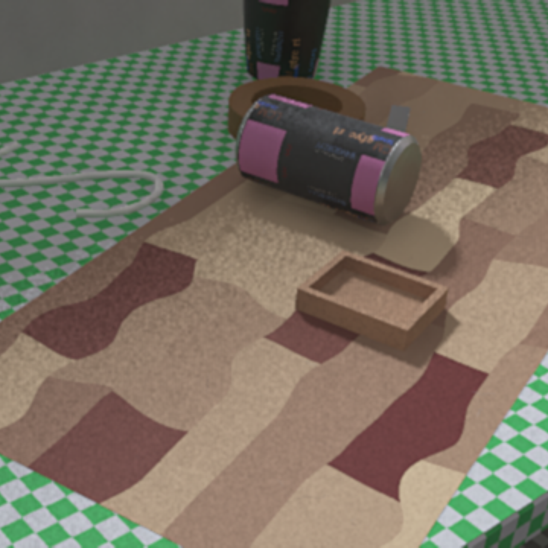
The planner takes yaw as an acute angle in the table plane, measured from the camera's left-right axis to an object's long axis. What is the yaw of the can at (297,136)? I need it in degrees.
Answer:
32°
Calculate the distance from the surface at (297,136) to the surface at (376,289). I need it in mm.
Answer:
139 millimeters
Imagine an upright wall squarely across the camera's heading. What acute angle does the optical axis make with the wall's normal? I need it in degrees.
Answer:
31°
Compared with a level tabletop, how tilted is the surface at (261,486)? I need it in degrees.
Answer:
0°
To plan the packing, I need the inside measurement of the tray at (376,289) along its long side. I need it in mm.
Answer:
65 millimeters
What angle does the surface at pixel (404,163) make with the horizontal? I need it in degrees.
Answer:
89°
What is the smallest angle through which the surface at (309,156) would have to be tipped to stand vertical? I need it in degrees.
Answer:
24°
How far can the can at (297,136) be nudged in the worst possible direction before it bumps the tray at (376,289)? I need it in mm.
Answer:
51 millimeters
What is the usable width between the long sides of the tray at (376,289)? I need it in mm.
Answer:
50 millimeters
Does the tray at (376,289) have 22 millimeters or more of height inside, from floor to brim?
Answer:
Nope
